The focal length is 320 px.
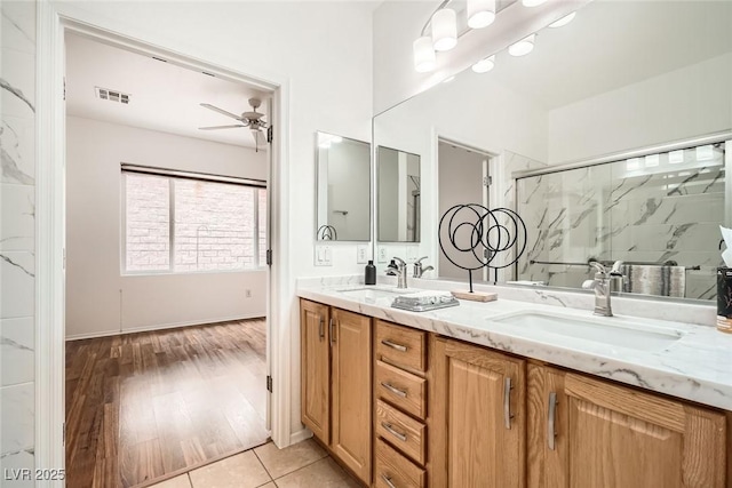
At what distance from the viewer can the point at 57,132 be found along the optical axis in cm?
127

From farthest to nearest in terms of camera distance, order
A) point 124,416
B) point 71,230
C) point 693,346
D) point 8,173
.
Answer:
point 71,230
point 124,416
point 8,173
point 693,346

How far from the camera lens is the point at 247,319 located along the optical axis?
16.0 feet

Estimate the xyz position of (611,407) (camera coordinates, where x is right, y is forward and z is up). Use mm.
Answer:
(515, 674, -343)

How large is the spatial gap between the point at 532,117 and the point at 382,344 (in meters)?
1.19

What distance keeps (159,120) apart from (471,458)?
451 centimetres

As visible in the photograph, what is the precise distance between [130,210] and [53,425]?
3552 mm

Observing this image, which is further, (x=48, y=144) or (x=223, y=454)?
(x=223, y=454)

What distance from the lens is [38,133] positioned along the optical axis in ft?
4.02

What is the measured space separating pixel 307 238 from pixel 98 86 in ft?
9.14

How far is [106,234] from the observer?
12.8 ft

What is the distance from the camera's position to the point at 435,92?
186 centimetres

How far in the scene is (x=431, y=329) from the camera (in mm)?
1048

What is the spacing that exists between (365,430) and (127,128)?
455 centimetres

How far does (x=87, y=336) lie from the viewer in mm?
3793

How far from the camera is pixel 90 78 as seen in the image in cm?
286

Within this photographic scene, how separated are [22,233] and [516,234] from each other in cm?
200

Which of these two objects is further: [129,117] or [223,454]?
[129,117]

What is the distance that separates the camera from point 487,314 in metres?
1.14

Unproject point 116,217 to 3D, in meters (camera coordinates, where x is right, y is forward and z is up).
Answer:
(-3.07, 3.94, 0.32)

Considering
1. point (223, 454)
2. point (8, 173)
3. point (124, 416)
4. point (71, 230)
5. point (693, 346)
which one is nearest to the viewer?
point (693, 346)

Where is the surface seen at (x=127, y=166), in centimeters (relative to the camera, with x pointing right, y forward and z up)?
(-297, 400, 97)

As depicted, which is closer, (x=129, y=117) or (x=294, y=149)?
(x=294, y=149)
